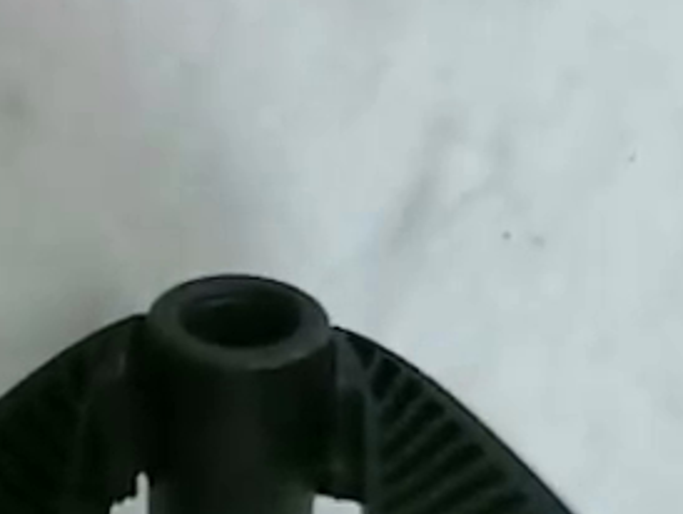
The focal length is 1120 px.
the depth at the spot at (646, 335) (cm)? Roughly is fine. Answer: It's about 16 centimetres away.
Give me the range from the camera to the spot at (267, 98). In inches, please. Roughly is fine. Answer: Roughly 6 inches.
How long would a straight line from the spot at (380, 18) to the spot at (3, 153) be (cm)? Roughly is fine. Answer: Roughly 5 centimetres.
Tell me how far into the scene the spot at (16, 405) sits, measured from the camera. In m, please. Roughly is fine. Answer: I'd say 0.12 metres.
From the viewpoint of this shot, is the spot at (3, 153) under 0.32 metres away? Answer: yep
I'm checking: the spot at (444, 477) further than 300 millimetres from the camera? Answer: nope
